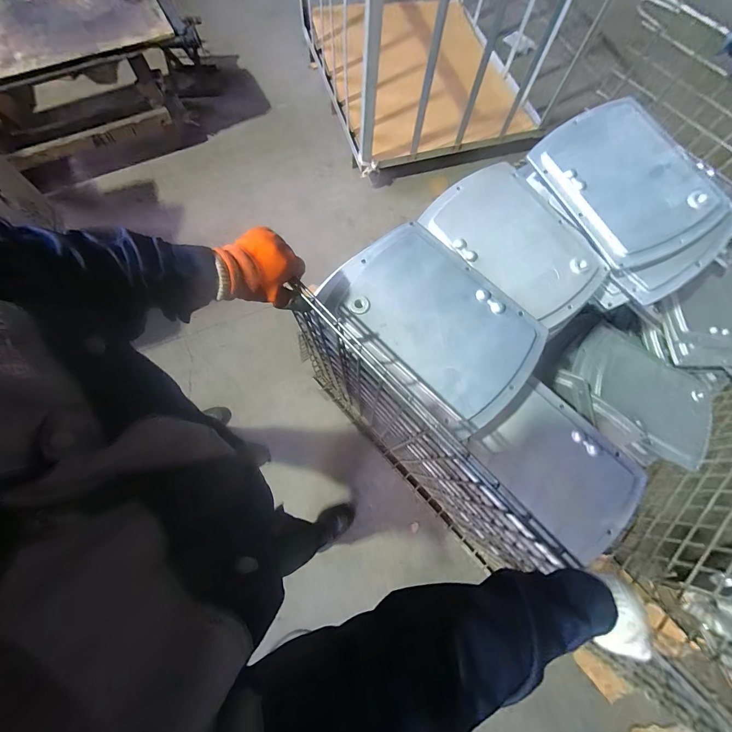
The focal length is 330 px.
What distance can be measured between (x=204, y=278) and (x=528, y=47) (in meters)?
2.581

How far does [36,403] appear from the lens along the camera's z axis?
0.651ft

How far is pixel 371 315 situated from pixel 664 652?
0.821 m

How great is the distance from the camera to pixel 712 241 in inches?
27.31

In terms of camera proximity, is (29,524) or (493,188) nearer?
(29,524)

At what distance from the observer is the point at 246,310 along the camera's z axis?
4.945ft

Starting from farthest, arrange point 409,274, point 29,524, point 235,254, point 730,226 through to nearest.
point 730,226
point 409,274
point 235,254
point 29,524

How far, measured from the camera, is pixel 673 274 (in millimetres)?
705

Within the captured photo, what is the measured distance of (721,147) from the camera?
880 millimetres

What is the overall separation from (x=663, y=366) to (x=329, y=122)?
6.005 ft

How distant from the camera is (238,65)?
2.059 meters

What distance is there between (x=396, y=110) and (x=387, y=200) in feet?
1.582

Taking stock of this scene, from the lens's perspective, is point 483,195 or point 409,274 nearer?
point 409,274

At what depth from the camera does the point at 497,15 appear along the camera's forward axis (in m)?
1.886

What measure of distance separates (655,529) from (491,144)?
1792 millimetres

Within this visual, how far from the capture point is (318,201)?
5.822ft

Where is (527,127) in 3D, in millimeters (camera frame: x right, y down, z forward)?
(881, -1301, 1798)

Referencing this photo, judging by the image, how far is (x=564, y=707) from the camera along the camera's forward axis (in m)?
1.185

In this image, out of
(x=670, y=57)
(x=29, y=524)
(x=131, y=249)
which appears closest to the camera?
(x=29, y=524)

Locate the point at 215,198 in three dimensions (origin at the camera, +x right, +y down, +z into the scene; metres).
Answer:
(-0.802, -0.893, 1.757)

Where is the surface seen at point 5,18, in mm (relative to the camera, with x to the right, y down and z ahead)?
(-1582, -1527, 1449)

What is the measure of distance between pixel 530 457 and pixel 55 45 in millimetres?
2376
